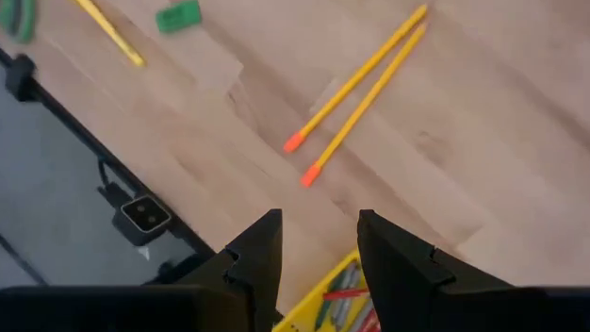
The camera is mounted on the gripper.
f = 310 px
For this image, is the camera closer to the surface at (400, 144) or not, when compared with the surface at (414, 261)? Return a boolean.
False
Work out whether the surface at (183, 220) or the surface at (276, 155) is the more distant one.
The surface at (183, 220).
how far between the surface at (136, 68) and the surface at (312, 279)
12.2 inches.
I need to know which is nearer the camera, the surface at (466, 214) or the surface at (312, 279).
The surface at (466, 214).
Please report the distance between the lens and the surface at (136, 68).
13.6 inches.
How far is the surface at (276, 155) away from the surface at (466, 214)?
7.4 inches.
Please estimate how far the surface at (414, 261) lies from the surface at (183, 220).
13.6 inches.
